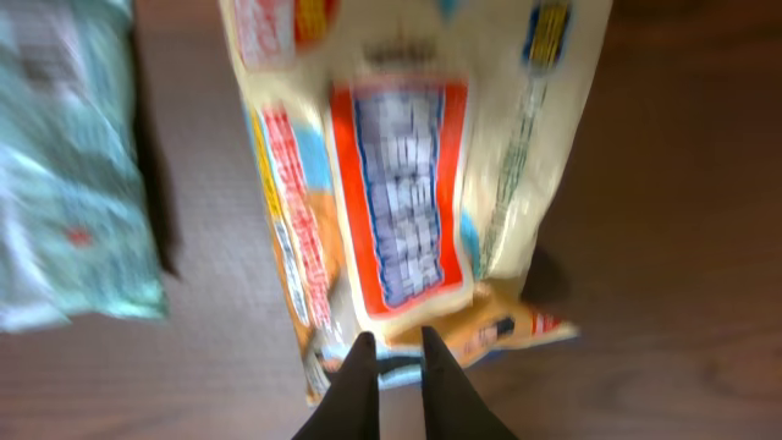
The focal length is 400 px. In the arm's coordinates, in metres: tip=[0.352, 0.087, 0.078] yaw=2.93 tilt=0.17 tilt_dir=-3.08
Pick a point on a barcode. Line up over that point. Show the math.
Barcode: pixel (42, 20)
Going straight down, the gripper lands at: (354, 222)
Gap right in the picture ≈ -0.090 m
Gap up in the picture ≈ 0.078 m
Picture right, in the arm's axes = (cos(yaw), sin(yaw)) = (cos(2.93), sin(2.93)) = (-0.978, 0.210)
Picture up, in the arm's axes = (-sin(yaw), cos(yaw)) = (-0.210, -0.978)
Move = gap right * picture right + gap up * picture up = -0.090 * (-0.978, 0.210) + 0.078 * (-0.210, -0.978) = (0.072, -0.095) m
Target = tip + move = (0.352, 0.087) + (0.072, -0.095) = (0.424, -0.008) m
Distance to move = sqrt(0.072^2 + (-0.095)^2) = 0.119 m
Lined up to begin with (within 0.02 m)? 0.119 >= 0.02, so no
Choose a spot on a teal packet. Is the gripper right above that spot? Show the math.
Teal packet: pixel (80, 268)
Going straight down, the gripper lands at: (354, 222)
Gap right in the picture ≈ -0.093 m
Gap up in the picture ≈ 0.004 m
Picture right, in the arm's axes = (cos(yaw), sin(yaw)) = (cos(2.93), sin(2.93)) = (-0.978, 0.210)
Picture up, in the arm's axes = (-sin(yaw), cos(yaw)) = (-0.210, -0.978)
Move = gap right * picture right + gap up * picture up = -0.093 * (-0.978, 0.210) + 0.004 * (-0.210, -0.978) = (0.090, -0.023) m
Target = tip + move = (0.352, 0.087) + (0.090, -0.023) = (0.442, 0.064) m
Distance to move = sqrt(0.090^2 + (-0.023)^2) = 0.093 m
Lined up (within 0.02 m)? 0.093 >= 0.02, so no
